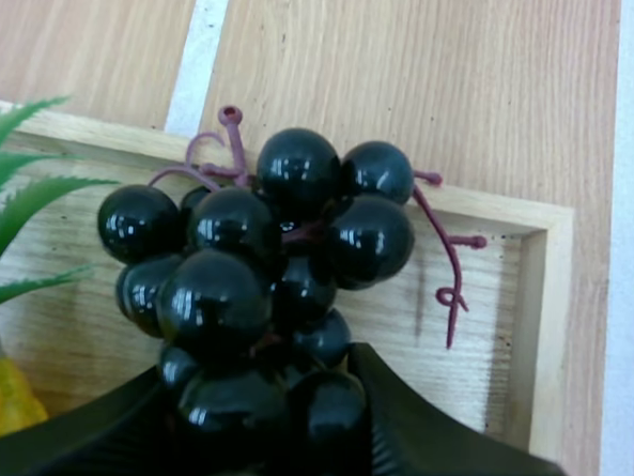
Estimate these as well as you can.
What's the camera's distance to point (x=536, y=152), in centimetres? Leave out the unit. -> 15
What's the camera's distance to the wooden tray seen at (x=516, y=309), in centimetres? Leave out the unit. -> 13
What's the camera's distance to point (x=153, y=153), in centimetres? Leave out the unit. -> 12
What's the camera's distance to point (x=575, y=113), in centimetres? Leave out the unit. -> 15
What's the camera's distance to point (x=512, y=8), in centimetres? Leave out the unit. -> 16
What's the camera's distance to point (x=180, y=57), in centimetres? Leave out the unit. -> 15
